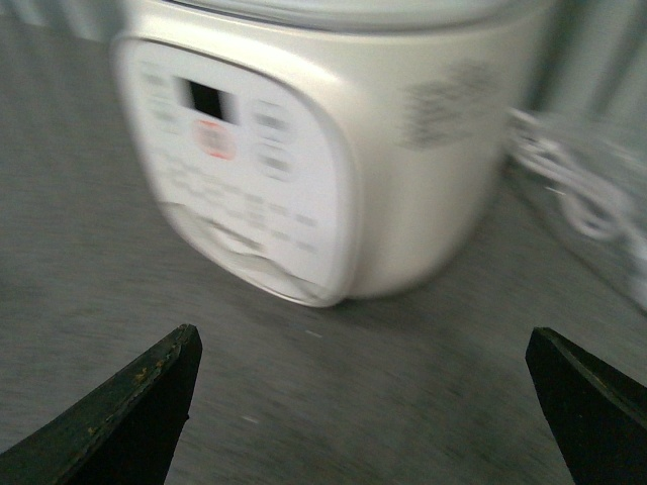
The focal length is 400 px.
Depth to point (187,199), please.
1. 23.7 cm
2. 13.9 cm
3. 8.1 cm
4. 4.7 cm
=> 1. 23.7 cm
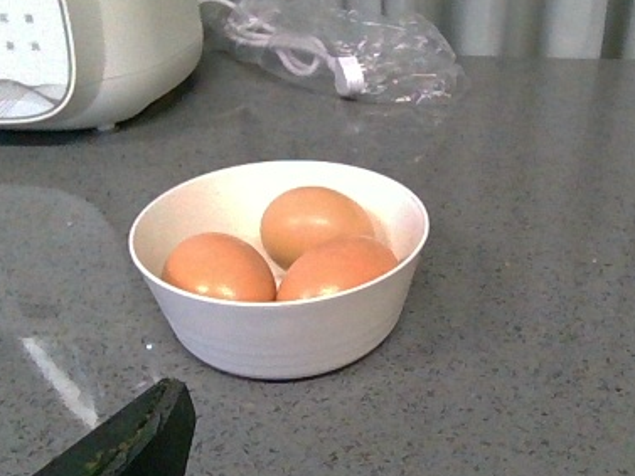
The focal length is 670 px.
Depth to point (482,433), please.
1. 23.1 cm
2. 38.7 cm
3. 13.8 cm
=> 1. 23.1 cm
